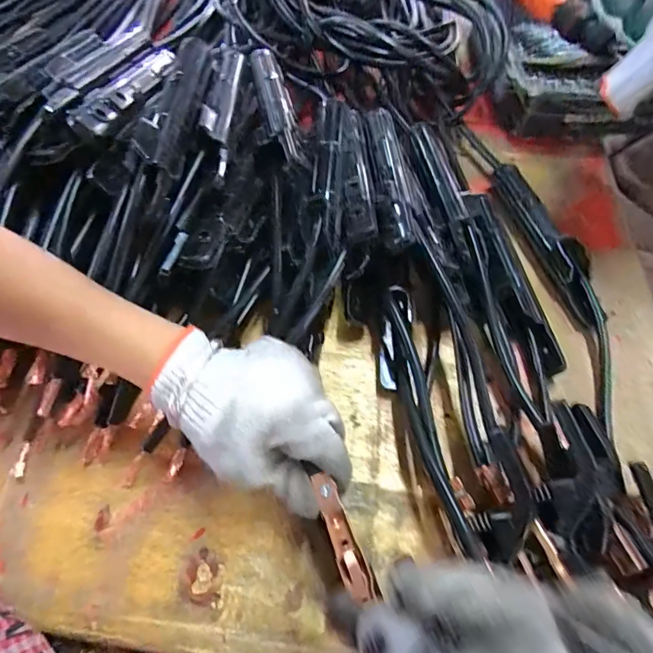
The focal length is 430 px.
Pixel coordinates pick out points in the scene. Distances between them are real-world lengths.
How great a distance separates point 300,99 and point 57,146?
0.994ft

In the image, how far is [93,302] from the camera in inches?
10.18

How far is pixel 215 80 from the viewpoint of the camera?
383mm

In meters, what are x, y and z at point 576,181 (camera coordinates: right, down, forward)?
(0.276, -0.159, 0.475)

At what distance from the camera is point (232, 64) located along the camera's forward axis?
0.411 meters

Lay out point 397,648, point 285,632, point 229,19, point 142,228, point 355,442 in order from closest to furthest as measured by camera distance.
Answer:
point 397,648
point 285,632
point 142,228
point 355,442
point 229,19

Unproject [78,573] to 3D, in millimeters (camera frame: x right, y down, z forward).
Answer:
(-165, 165, 288)

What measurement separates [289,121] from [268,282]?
0.431ft

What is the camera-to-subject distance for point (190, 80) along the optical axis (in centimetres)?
35.0

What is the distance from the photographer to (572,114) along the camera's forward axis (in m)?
0.489

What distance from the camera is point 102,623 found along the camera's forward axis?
10.86 inches

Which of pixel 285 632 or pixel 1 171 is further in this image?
pixel 1 171

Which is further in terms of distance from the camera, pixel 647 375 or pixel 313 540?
pixel 647 375

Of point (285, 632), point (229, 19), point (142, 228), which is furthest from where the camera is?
point (229, 19)

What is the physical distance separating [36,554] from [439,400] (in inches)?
12.21

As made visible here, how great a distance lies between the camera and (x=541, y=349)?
354 mm

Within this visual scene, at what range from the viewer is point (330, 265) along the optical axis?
34.4 centimetres

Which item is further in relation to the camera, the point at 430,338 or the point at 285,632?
the point at 430,338

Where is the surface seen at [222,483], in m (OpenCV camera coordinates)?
(-0.077, 0.117, 0.320)

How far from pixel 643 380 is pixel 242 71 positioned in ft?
1.489

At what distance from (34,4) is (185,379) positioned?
29.97 inches

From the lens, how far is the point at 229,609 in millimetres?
280

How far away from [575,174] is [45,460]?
0.579 m
